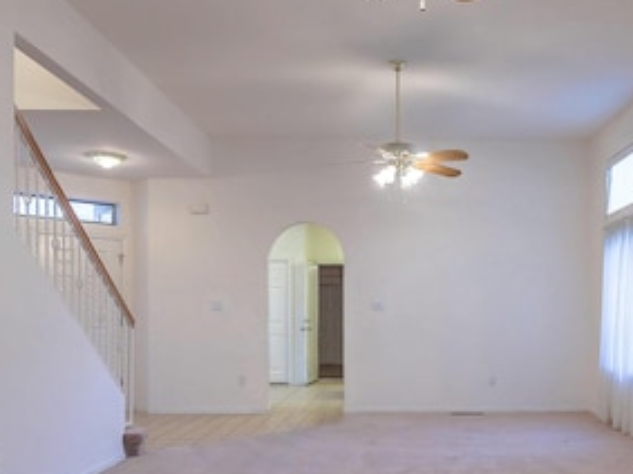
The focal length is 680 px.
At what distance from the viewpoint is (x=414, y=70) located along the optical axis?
5.60 m

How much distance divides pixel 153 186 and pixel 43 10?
3850 mm

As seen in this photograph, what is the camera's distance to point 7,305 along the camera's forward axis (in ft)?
12.6

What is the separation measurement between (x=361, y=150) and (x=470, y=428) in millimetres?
3334

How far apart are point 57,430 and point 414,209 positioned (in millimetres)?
4696

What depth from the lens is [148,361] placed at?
8.04 m

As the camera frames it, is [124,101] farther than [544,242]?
No

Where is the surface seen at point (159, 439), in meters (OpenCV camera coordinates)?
(-1.39, 1.85, 6.19)

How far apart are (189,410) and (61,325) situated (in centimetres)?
375

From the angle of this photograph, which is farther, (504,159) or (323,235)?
(323,235)

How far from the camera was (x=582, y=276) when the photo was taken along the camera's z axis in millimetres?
7516

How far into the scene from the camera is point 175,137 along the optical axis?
6.85 meters

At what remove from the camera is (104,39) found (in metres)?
5.24

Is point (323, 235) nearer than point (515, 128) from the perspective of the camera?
No

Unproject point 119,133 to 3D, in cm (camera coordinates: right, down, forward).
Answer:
(-164, -85, 623)

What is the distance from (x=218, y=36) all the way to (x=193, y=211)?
10.7 ft

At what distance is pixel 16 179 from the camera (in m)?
4.19

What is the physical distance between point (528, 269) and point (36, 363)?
537 centimetres

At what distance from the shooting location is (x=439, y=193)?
7806 mm

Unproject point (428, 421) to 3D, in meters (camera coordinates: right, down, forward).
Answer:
(1.18, 1.93, 6.86)

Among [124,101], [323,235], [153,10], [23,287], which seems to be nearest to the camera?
[23,287]

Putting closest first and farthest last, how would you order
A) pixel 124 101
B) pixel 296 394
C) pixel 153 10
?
pixel 153 10, pixel 124 101, pixel 296 394

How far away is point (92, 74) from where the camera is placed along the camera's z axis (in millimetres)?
5054
